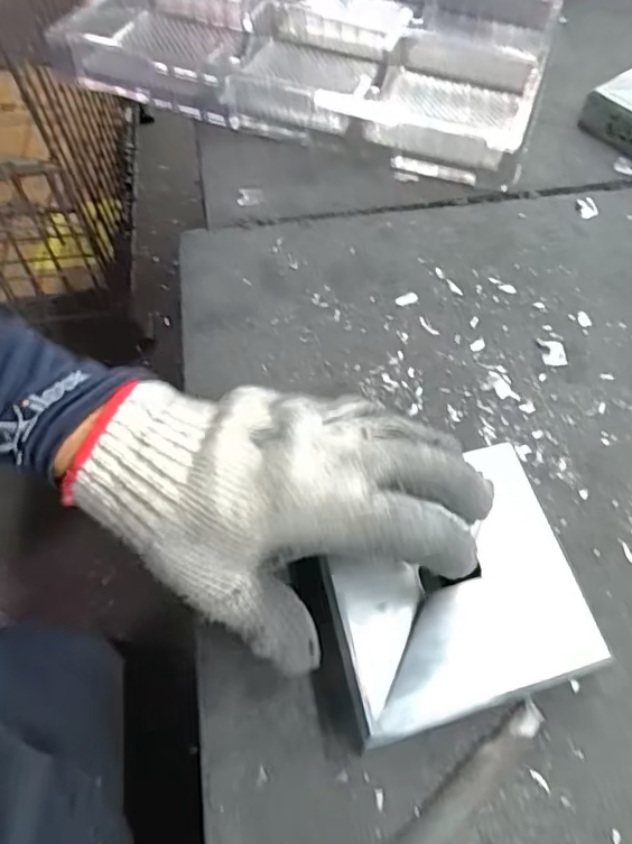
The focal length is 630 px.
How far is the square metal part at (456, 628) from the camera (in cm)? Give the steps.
Endpoints: (336, 640), (567, 558)
True span: about 12.8 cm
Apparent span = sqrt((567 - 336)^2 + (640 - 558)^2) = 245 px
Distance = focal length * true span / apparent span = 630 * 12.8 / 245 = 32.9 cm
